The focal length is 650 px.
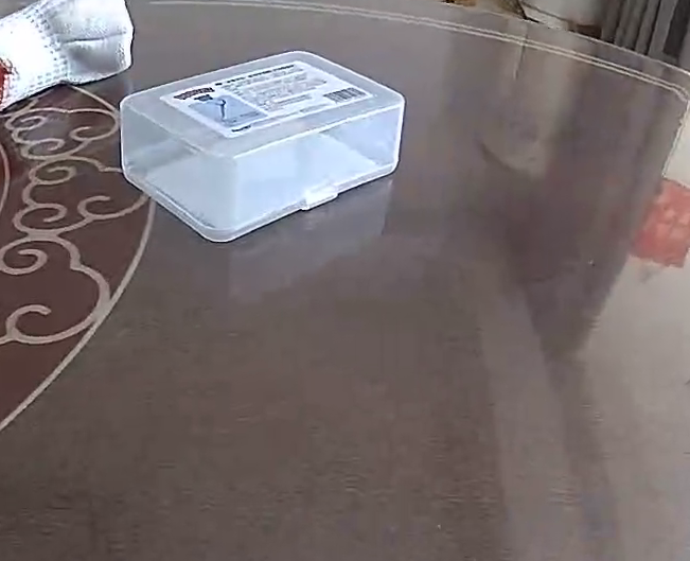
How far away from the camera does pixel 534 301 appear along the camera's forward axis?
0.670 feet

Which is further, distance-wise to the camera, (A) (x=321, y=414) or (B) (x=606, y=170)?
(B) (x=606, y=170)

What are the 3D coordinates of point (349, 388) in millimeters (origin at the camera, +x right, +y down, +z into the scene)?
(1, 27, 162)

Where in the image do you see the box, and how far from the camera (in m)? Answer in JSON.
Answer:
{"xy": [262, 137], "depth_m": 0.191}

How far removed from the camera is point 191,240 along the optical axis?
0.652ft

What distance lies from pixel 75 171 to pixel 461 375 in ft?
0.500

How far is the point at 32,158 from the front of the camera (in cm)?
23.0

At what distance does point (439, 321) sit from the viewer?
0.188 metres

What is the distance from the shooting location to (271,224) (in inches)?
8.31

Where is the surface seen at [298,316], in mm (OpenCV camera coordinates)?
(-13, 10, 179)

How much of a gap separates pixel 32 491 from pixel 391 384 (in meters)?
0.091

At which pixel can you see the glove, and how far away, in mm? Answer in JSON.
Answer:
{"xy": [39, 47], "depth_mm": 256}

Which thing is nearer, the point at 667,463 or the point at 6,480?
the point at 6,480

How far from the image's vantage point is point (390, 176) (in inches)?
9.70

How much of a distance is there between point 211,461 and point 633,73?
0.444 m

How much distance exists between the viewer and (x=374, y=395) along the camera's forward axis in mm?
162

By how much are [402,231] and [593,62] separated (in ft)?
1.019

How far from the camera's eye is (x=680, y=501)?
15.4 cm

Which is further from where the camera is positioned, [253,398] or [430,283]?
[430,283]
